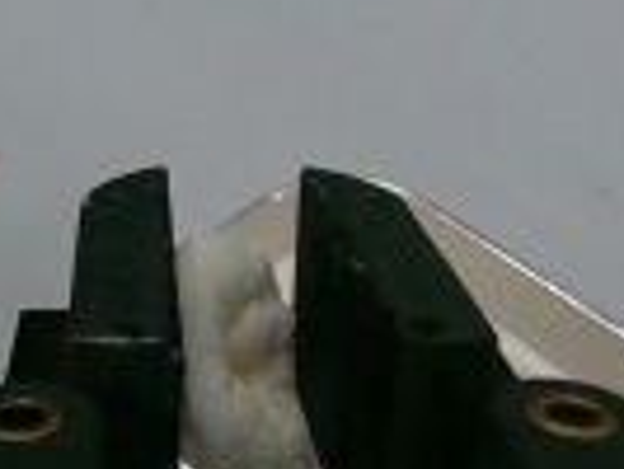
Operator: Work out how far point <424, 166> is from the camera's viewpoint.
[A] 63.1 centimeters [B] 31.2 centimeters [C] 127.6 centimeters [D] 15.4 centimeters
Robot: [B]
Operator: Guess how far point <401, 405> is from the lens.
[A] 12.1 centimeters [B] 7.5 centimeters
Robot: [B]
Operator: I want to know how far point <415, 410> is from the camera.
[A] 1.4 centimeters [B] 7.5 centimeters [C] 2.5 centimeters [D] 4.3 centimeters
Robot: [B]
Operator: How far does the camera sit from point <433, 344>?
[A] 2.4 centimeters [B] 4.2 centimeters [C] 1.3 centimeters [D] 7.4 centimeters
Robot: [D]
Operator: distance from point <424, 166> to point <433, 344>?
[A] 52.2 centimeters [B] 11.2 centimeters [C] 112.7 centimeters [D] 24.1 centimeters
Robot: [D]
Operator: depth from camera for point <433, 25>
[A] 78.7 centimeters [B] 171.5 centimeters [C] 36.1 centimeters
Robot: [C]
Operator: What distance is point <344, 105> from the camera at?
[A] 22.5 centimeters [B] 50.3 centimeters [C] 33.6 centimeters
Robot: [C]
